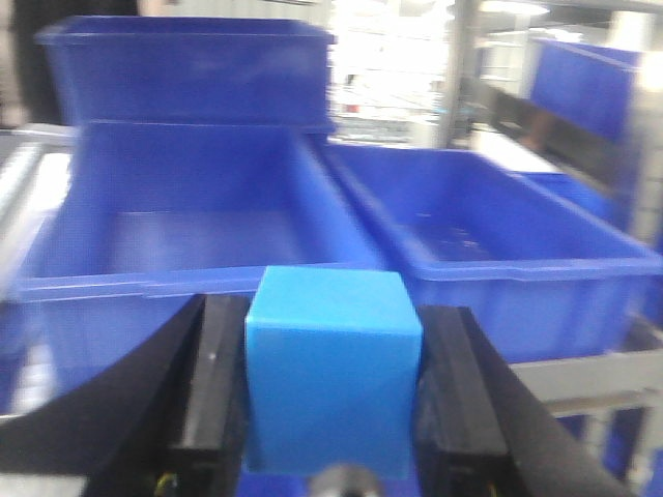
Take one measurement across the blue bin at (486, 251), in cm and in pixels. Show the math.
Actual size ~ 49.4 cm
Opposite edges: (328, 161), (626, 331)
Size in pixels = sqrt((626 - 328)**2 + (331 - 161)**2) = 343 px
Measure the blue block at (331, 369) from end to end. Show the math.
Actual size ~ 4.2 cm
Opposite edges: (328, 464), (336, 269)
Size in pixels = sqrt((336 - 328)**2 + (464 - 269)**2) = 195 px
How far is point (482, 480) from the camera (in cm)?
7.6
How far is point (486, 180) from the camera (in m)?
0.960
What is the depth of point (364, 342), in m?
0.099
